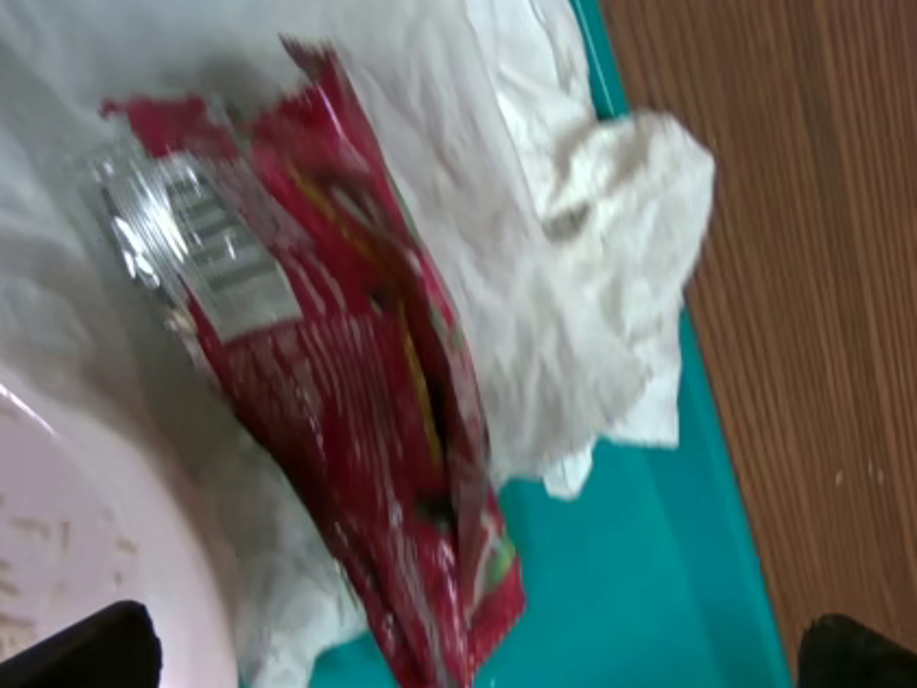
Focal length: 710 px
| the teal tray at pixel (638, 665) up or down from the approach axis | down |
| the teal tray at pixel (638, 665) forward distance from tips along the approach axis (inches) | 3.5 |
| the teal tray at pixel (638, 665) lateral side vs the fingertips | right |
